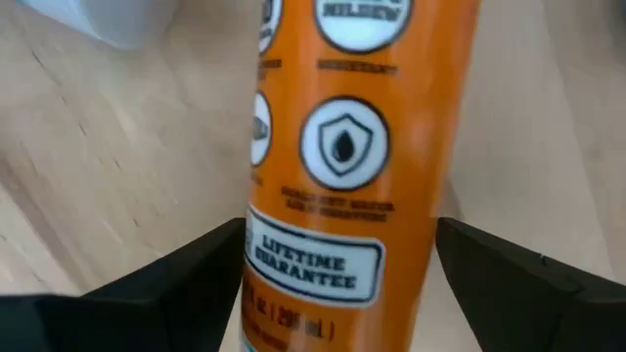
Is the orange Gorilla sealant tube within reach for the gripper fingertips if they can only go 10 centimeters in a straight line? Yes or no?
=> yes
The direction from the label to the orange Gorilla sealant tube in the image: down or up?
=> up
